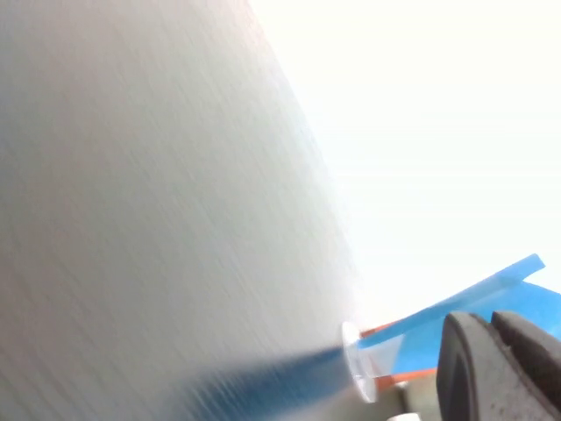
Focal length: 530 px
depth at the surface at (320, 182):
0.499 m
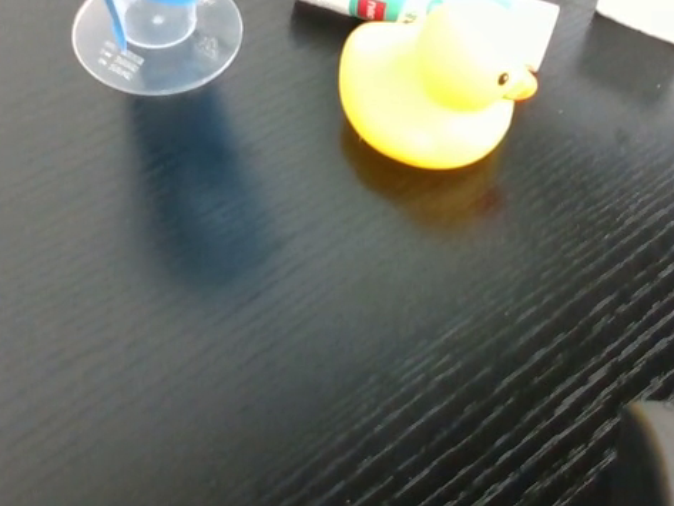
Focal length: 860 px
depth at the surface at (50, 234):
0.232 m
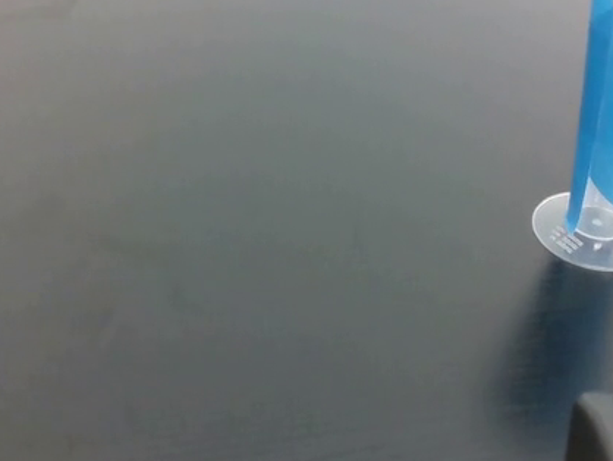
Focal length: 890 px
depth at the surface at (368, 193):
0.403 m
